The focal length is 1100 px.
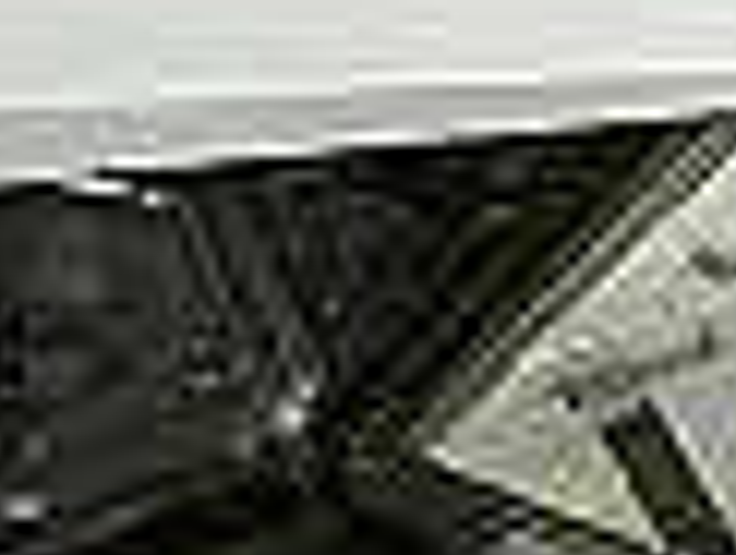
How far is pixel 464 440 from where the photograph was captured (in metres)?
1.16

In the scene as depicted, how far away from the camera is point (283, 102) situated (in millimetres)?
392

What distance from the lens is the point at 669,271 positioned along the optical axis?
972mm

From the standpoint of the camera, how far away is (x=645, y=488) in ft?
5.29

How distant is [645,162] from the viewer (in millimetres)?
850
